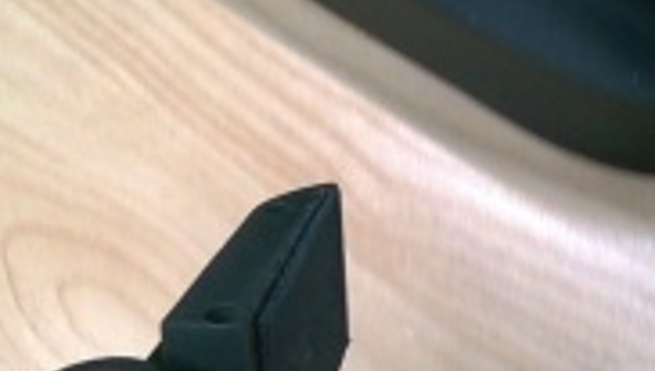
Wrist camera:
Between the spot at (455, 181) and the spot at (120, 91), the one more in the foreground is the spot at (455, 181).
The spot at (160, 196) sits 20 centimeters from the camera.
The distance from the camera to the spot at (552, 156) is 17 centimeters.
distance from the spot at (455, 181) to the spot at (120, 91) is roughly 9 centimeters
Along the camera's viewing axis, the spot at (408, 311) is 17 centimeters out.
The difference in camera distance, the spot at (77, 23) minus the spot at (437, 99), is 4 centimeters.
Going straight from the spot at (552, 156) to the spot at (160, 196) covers 9 centimeters.
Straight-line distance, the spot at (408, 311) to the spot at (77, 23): 13 centimeters.
